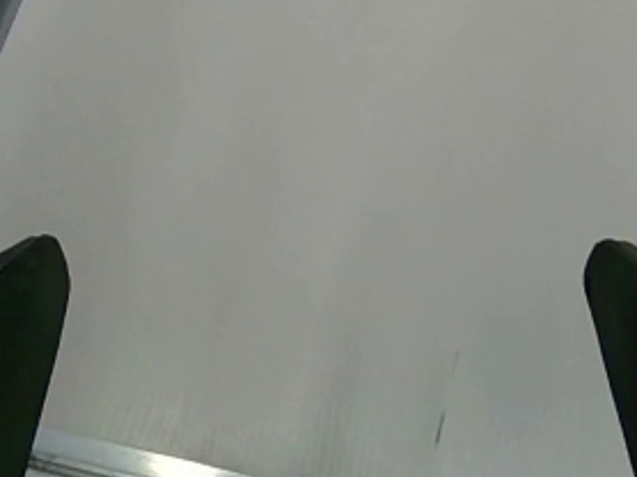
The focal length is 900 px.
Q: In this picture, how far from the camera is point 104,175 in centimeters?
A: Roughly 48.9 centimeters from the viewpoint.
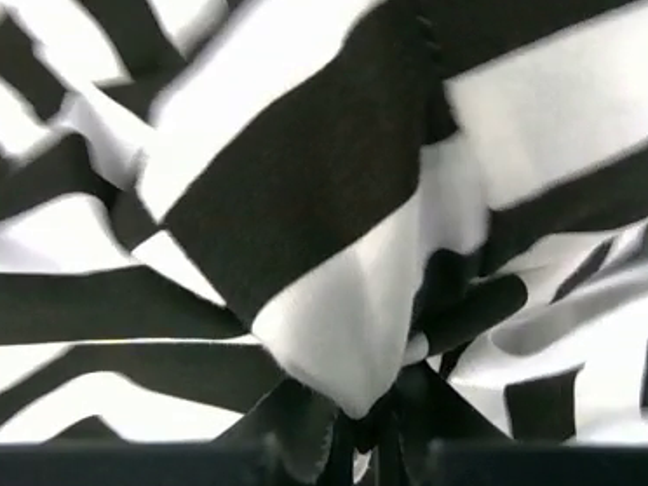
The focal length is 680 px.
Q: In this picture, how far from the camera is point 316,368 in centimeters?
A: Roughly 10.6 centimeters from the viewpoint.
